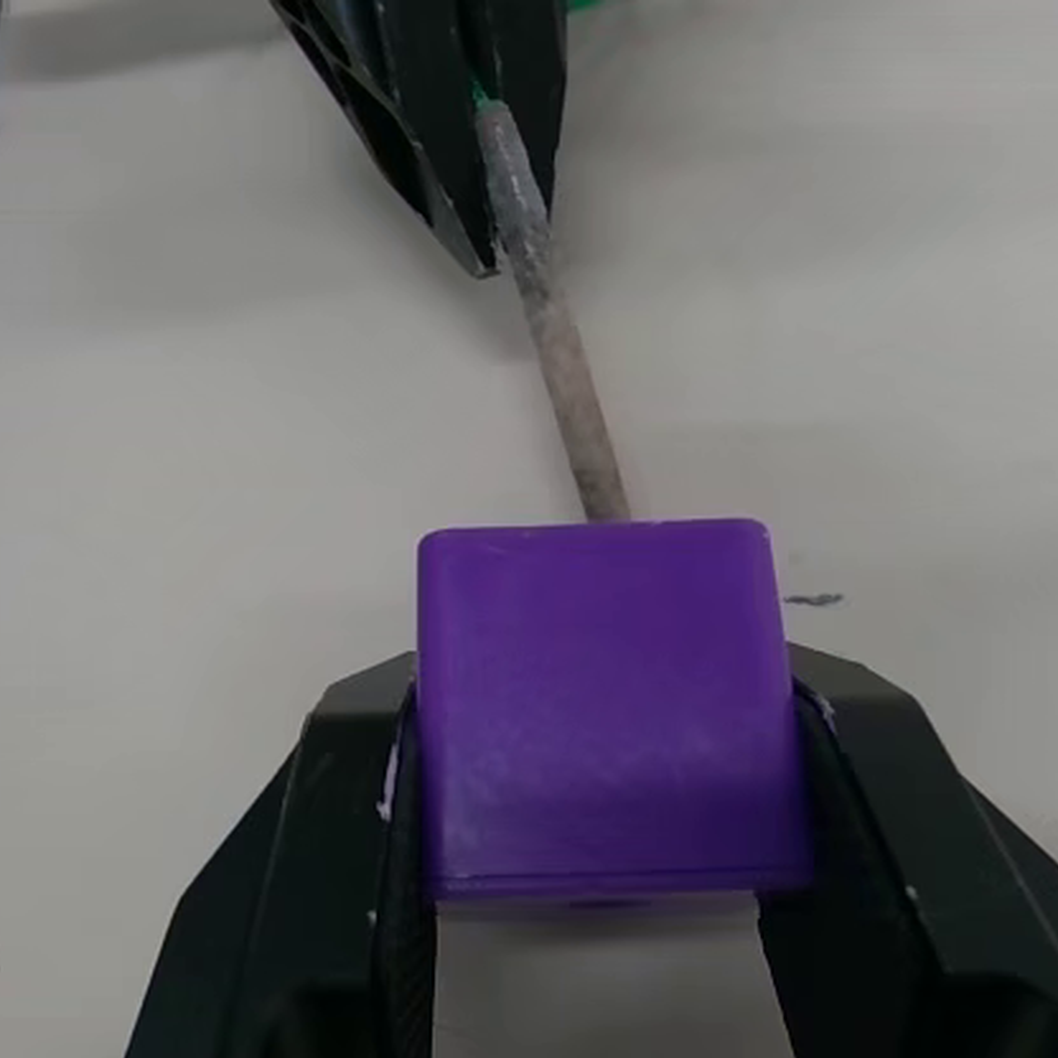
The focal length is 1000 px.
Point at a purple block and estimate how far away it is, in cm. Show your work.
Pixel: (604, 700)
Endpoints: (603, 524), (617, 895)
Apparent size = sqrt((617 - 603)^2 + (895 - 524)^2) = 371 px
Actual size: about 2.9 cm
Depth = focal length * actual size / apparent size = 1000 * 2.9 / 371 = 7.8 cm
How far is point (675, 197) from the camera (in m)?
0.132
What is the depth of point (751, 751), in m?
0.074
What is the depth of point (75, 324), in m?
0.133
